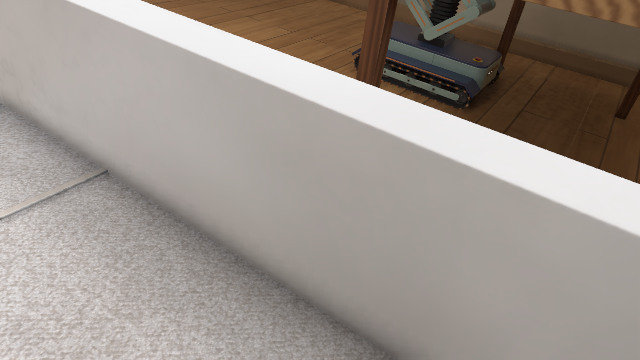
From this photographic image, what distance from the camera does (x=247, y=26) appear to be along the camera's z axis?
2752mm

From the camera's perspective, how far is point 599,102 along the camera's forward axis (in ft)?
7.798

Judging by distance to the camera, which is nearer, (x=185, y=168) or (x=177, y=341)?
(x=177, y=341)

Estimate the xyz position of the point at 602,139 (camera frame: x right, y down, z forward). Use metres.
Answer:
(1.281, -0.184, 2.002)

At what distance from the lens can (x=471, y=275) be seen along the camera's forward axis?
0.296m

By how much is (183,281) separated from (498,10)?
10.130 feet

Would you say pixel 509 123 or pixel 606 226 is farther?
pixel 509 123

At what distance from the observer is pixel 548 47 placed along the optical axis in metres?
2.785

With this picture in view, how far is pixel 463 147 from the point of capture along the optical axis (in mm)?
280

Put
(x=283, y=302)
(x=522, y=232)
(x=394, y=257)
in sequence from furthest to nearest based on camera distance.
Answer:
(x=283, y=302) > (x=394, y=257) > (x=522, y=232)

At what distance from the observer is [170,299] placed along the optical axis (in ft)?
1.316

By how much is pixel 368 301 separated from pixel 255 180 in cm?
14.1

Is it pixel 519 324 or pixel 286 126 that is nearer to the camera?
pixel 519 324

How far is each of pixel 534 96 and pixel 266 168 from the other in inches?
92.03

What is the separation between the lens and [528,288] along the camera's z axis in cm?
27.5

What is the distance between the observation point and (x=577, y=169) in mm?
274

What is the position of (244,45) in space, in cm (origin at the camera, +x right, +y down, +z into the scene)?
(-6.6, -11.8, 38.6)

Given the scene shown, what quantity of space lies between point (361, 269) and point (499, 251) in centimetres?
11.5

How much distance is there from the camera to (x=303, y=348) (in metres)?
0.376

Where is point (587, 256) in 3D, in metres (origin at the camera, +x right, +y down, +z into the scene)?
(0.149, 0.043, 0.245)

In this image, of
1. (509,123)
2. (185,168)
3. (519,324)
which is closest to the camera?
(519,324)

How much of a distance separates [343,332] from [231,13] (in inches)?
114.11

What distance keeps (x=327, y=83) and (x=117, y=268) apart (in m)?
0.269
